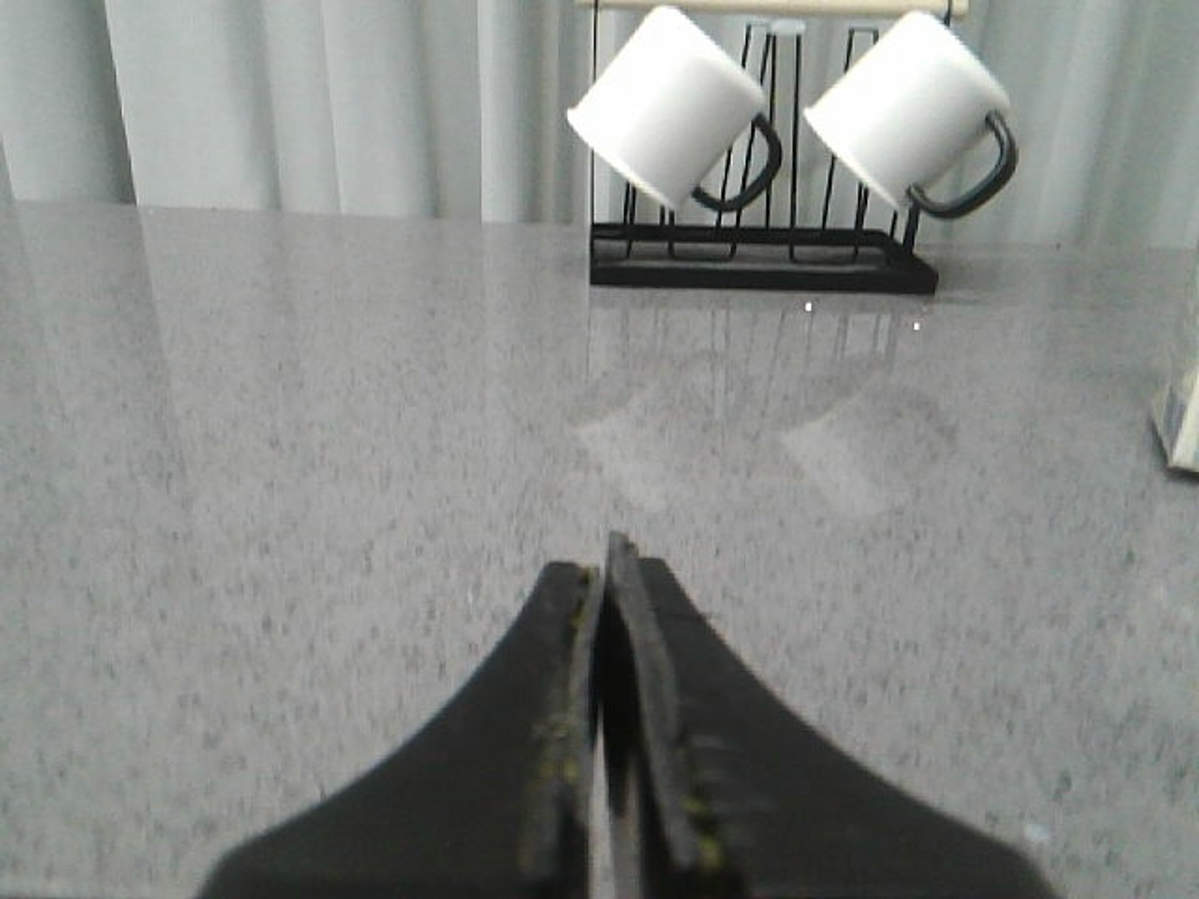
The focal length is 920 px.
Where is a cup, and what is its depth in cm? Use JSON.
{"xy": [918, 102], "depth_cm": 52.1}
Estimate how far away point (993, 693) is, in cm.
24.5
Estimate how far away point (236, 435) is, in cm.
37.9
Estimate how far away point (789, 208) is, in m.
0.725
